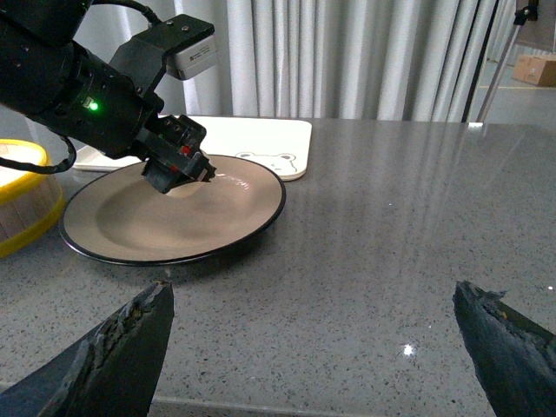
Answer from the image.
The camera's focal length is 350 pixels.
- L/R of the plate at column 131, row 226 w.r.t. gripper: left
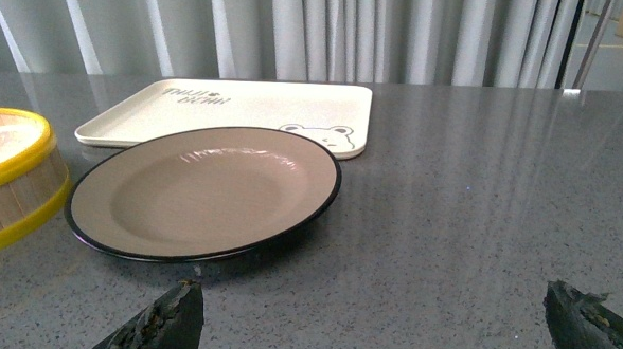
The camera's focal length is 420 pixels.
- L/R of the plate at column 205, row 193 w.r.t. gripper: left
